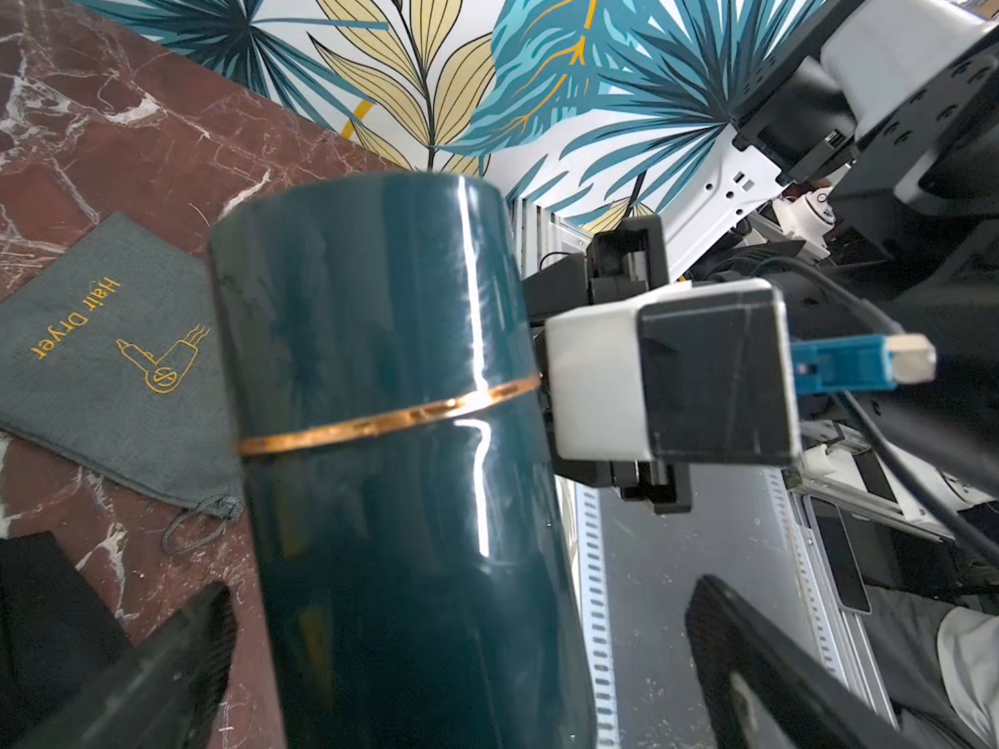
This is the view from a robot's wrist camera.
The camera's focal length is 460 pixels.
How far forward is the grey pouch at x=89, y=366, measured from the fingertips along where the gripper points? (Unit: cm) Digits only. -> 27.8
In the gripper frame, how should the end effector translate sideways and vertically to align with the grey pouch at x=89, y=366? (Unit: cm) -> left 31.7; down 11.2
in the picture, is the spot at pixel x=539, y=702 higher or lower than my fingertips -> lower
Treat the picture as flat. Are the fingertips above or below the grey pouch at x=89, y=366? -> below
